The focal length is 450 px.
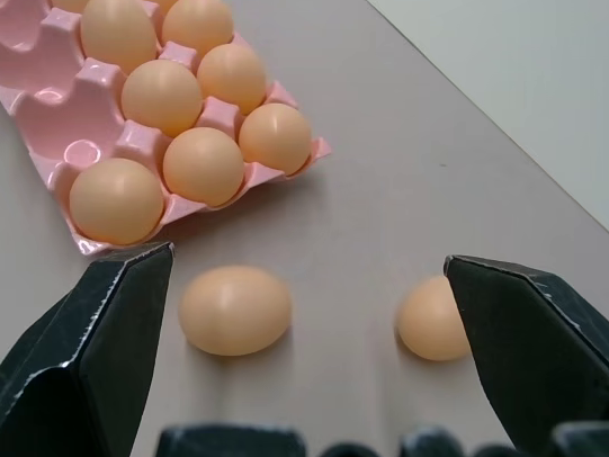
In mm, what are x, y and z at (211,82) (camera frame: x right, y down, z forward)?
(-52, -81, 243)

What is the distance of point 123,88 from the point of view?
230 mm

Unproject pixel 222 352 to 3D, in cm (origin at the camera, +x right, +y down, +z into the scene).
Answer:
(-3.4, 5.1, 17.8)

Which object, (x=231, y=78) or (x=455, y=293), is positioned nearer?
(x=455, y=293)

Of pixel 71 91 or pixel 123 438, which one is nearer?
pixel 123 438

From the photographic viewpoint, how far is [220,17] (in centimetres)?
26.7

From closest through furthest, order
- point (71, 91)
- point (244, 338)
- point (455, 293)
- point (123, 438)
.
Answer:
point (123, 438) < point (455, 293) < point (244, 338) < point (71, 91)

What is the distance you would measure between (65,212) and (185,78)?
9.1 centimetres

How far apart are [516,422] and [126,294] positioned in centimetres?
7.0

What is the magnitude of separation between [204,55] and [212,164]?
0.10m

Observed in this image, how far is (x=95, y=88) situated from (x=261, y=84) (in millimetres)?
89

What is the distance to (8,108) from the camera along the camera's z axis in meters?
0.20

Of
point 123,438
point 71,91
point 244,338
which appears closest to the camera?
point 123,438

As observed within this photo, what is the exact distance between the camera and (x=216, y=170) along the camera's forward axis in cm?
20.8

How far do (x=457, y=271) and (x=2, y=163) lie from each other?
0.24 meters

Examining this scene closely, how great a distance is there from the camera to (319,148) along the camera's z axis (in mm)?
250

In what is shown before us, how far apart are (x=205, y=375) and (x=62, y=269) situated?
0.09 meters

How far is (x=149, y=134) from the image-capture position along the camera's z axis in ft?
0.71

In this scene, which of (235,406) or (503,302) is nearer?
(503,302)

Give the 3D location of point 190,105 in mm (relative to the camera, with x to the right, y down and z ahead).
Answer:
(-59, -64, 228)

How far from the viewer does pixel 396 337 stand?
217mm

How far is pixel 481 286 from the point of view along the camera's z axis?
90 millimetres

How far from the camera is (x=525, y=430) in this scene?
7.6 cm
